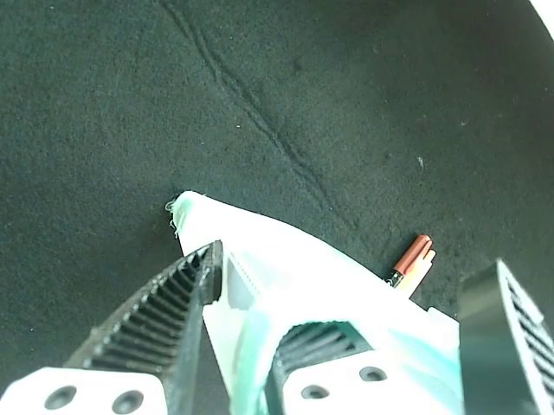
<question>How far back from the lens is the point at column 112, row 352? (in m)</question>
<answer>0.090 meters.</answer>
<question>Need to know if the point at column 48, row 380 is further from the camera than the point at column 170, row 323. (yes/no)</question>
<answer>No.</answer>
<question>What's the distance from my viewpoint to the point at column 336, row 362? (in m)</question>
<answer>0.082 meters.</answer>
